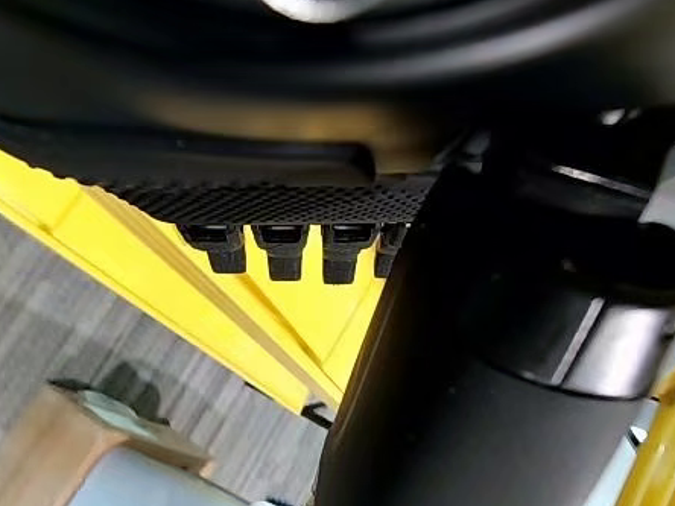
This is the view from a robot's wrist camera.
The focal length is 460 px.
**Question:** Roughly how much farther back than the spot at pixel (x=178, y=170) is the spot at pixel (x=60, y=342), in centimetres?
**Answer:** 73.3

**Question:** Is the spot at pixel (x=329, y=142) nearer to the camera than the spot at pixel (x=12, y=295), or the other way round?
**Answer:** spot at pixel (x=329, y=142)

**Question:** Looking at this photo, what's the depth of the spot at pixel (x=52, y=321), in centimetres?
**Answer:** 77.4

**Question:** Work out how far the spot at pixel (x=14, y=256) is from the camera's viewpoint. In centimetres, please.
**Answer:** 69.8

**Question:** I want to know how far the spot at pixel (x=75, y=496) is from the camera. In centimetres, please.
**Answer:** 67.5

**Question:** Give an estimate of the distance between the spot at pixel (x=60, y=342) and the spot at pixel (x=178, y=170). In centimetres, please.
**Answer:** 89.3

